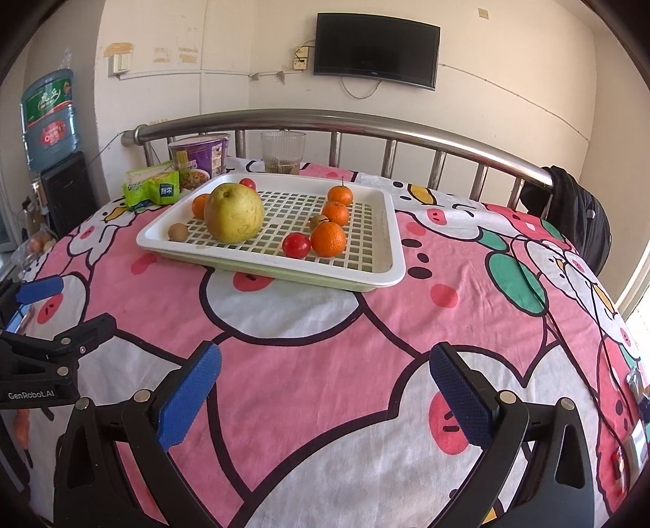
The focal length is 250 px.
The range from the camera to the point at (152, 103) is 0.706 metres.
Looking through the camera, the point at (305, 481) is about 0.115 metres away.
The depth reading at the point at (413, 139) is 0.532 metres.
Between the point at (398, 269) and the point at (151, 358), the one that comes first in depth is the point at (151, 358).
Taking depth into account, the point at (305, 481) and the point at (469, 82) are 1.862 metres apart.
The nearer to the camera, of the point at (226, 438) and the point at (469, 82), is the point at (226, 438).
